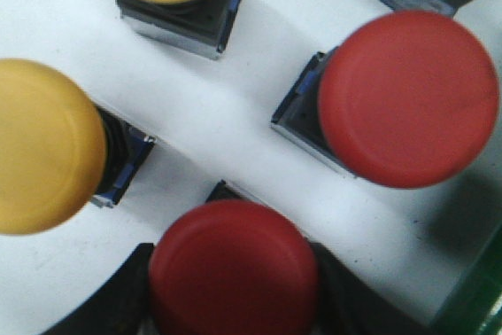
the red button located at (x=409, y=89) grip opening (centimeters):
3.7
